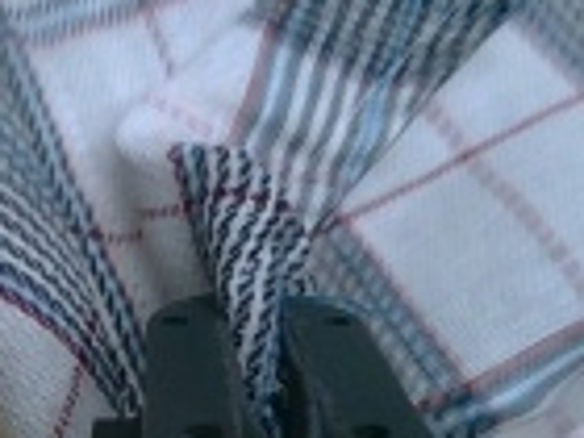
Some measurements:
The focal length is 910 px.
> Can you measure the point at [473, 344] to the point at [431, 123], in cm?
It's about 3.9 cm.
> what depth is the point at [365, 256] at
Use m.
I'd estimate 0.117 m.
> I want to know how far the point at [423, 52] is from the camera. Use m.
Roughly 0.146 m.
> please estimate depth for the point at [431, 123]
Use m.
0.135 m or so.
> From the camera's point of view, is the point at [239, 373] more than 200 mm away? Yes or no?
No.
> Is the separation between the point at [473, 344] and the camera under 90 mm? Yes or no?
No.
